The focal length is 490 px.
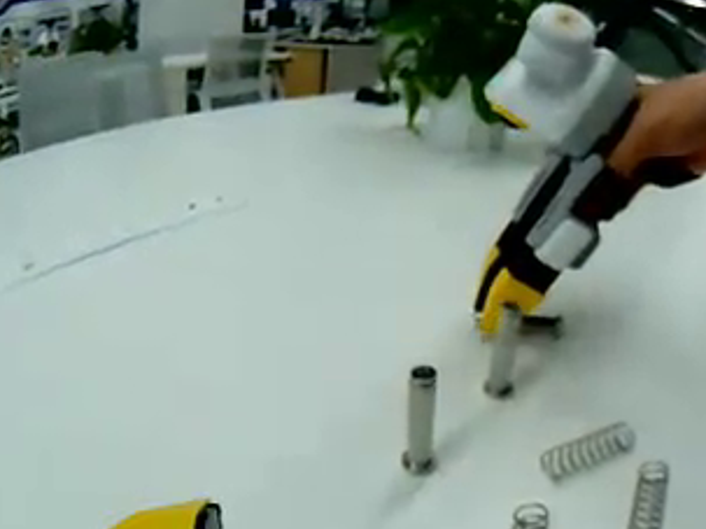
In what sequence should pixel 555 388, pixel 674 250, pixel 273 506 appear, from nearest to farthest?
1. pixel 273 506
2. pixel 555 388
3. pixel 674 250

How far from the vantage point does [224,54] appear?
2.88 m

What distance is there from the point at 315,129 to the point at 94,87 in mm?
809

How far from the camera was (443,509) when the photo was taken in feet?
0.68

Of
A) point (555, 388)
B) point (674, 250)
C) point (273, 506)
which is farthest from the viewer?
point (674, 250)

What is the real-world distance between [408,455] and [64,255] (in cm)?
40.1

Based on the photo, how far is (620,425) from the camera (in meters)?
0.23

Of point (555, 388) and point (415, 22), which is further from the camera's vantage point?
point (415, 22)

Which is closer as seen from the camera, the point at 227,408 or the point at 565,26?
the point at 565,26

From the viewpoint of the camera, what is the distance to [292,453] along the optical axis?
9.48 inches

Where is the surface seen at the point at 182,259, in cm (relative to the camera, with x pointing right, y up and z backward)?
(-15.6, 0.5, -43.1)

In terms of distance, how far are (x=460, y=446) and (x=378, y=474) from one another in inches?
1.84

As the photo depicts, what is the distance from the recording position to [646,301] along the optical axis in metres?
0.36

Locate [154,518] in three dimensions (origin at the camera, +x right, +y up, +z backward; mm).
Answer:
(-48, -54, -94)

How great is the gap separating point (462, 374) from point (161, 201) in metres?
0.43

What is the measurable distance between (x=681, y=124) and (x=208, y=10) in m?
6.03

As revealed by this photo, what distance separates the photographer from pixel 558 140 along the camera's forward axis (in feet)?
0.84

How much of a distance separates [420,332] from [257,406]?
126 mm

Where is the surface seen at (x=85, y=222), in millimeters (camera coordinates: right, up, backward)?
(-316, 48, -512)

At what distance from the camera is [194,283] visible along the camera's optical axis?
0.40 m

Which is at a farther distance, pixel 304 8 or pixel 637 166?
pixel 304 8

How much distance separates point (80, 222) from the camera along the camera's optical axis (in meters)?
0.52

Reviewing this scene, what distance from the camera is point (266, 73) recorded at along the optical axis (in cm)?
313.1
